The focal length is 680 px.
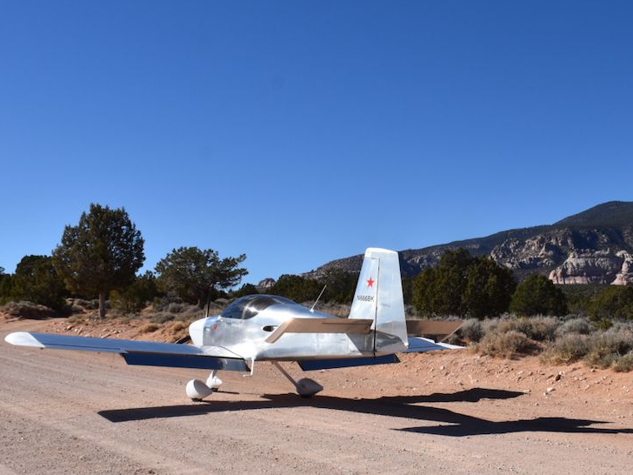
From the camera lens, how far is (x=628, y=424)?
365 inches

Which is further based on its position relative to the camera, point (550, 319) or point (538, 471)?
point (550, 319)

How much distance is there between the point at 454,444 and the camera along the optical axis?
7923 mm

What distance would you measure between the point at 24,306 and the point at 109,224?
27.0ft

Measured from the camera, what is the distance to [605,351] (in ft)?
43.2

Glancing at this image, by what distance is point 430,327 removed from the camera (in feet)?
35.4

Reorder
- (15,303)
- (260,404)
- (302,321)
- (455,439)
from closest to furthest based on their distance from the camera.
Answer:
(455,439), (302,321), (260,404), (15,303)

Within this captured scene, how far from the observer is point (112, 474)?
6.50 meters

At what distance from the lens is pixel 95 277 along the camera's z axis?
40593 millimetres

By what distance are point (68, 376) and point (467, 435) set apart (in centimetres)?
1014

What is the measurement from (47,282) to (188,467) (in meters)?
44.2

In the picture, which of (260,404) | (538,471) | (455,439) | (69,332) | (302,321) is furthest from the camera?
(69,332)

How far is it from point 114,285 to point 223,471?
3647 cm

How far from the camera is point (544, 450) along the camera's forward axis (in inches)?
295

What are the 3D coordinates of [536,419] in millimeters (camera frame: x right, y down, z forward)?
(3326, 2754, 9814)

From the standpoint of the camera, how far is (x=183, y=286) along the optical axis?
1636 inches

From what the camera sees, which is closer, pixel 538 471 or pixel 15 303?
pixel 538 471

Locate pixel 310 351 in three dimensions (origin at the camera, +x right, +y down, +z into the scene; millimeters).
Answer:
(-83, 1960, 11570)

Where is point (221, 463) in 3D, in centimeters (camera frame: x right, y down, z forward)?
(-98, 234, 698)

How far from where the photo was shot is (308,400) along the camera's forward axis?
12499 millimetres

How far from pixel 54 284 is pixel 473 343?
38166mm

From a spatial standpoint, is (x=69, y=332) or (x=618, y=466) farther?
(x=69, y=332)

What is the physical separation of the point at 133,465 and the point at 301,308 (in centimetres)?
583
